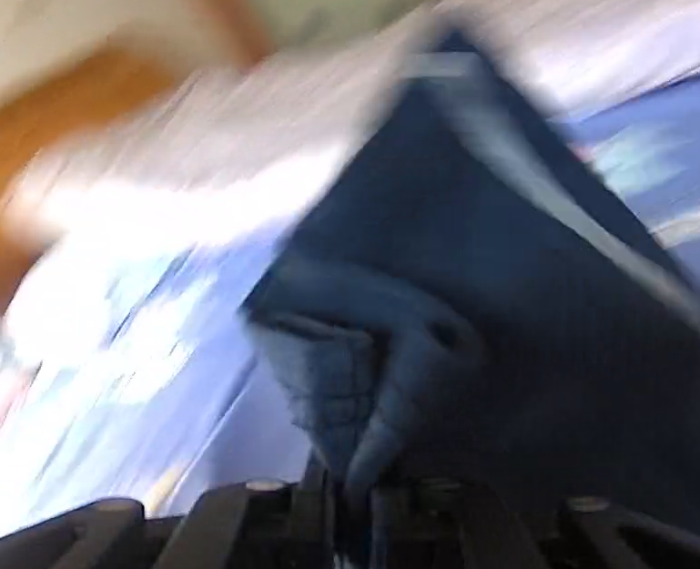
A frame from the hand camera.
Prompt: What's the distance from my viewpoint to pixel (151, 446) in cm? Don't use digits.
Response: sixty-one centimetres

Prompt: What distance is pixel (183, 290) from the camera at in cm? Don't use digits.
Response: ninety-eight centimetres

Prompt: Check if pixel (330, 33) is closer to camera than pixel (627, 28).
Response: nope

